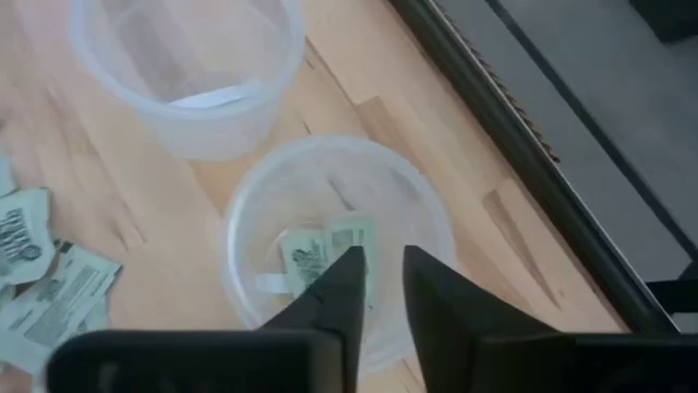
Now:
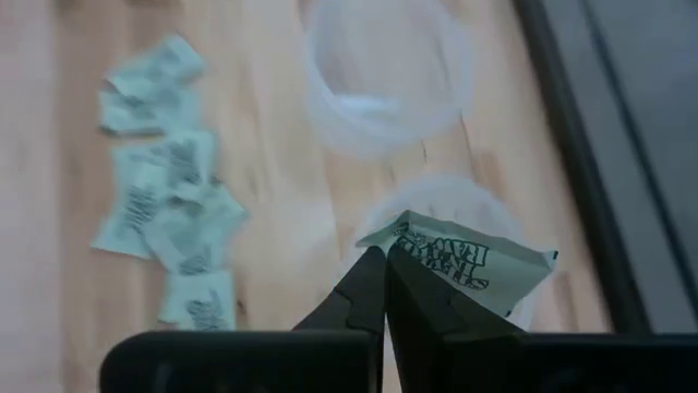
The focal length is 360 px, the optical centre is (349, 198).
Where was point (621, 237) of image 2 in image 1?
[531, 136]
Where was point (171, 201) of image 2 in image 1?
[10, 291]
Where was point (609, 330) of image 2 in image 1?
[552, 230]
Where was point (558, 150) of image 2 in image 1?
[444, 73]
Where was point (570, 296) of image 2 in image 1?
[506, 212]
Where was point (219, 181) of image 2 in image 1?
[69, 243]
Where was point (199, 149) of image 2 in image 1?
[26, 215]
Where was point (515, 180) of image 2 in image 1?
[411, 119]
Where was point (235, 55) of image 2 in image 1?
[38, 90]
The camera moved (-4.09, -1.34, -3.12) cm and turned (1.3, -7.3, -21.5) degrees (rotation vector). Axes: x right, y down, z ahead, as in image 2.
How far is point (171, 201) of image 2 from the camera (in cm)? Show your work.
Match in image 1: (10, 291)
Lens distortion: small
With the camera's turn undone = (10, 291) rotated by (-1.3, 7.3, 21.5) degrees = (76, 180)
Shift in x = 76 - 171 = -95 px
Pixels from centre = 76 - 349 = -273 px
Depth = (focal length · move right - pixels from centre · move ahead) / shift = (360 · (-4.09) - (-273) · (-3.12)) / (-95) = (-1472.4 - 851.76) / (-95) = -2324.16 / (-95) = 24.5 cm
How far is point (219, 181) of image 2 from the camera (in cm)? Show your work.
Match in image 1: (69, 243)
Lens distortion: small
With the camera's turn undone = (69, 243) rotated by (-1.3, 7.3, 21.5) degrees = (137, 158)
Shift in x = 137 - 219 = -82 px
Pixels from centre = 137 - 349 = -212 px
Depth = (focal length · move right - pixels from centre · move ahead) / shift = (360 · (-4.09) - (-212) · (-3.12)) / (-82) = (-1472.4 - 661.44) / (-82) = -2133.84 / (-82) = 26.0 cm
